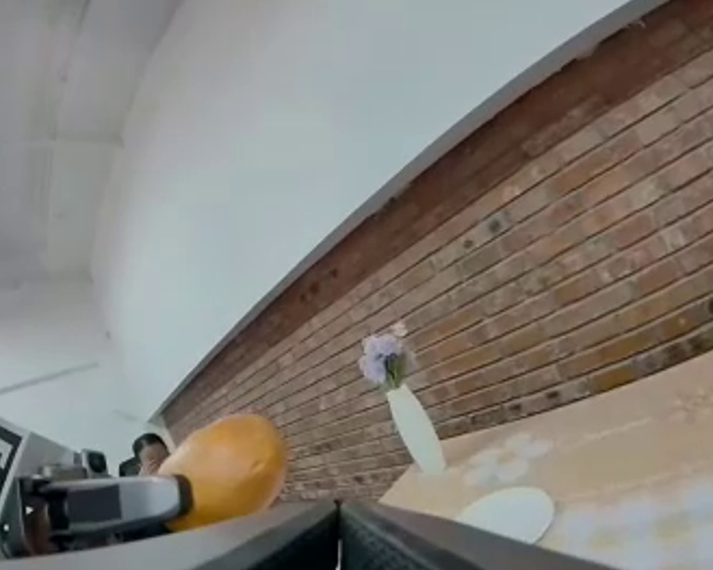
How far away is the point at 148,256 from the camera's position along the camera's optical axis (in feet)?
6.01

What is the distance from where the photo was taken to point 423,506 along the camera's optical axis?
1.715 feet

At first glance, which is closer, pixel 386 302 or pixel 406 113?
pixel 406 113

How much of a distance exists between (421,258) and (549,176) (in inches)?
16.19

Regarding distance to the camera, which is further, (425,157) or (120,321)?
(120,321)

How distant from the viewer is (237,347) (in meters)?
1.61

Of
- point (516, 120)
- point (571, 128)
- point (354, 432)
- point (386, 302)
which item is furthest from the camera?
point (354, 432)

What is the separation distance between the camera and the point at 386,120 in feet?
2.76

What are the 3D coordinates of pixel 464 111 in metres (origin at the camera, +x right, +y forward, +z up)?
(0.251, 0.727, 0.409)

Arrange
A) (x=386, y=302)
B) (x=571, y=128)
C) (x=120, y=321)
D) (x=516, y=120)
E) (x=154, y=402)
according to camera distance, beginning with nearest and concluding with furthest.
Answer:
(x=571, y=128)
(x=516, y=120)
(x=386, y=302)
(x=154, y=402)
(x=120, y=321)

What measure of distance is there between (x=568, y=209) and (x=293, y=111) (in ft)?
2.79

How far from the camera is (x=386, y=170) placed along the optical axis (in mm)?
860

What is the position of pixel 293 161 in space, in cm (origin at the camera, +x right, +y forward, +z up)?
(-20.0, 104.7, 40.6)

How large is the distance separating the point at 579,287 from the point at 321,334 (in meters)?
0.88

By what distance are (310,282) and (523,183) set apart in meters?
0.80

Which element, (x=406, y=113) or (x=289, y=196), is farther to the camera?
(x=289, y=196)

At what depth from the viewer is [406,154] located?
0.82 meters

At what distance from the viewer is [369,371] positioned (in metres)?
0.69

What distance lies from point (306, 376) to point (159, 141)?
1494 mm

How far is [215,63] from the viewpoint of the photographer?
124.9cm

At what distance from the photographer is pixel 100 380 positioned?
96.35 inches

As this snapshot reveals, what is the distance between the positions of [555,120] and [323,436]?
1.37 meters

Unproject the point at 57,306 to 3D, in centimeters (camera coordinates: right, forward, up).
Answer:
(-289.3, 248.2, -9.7)
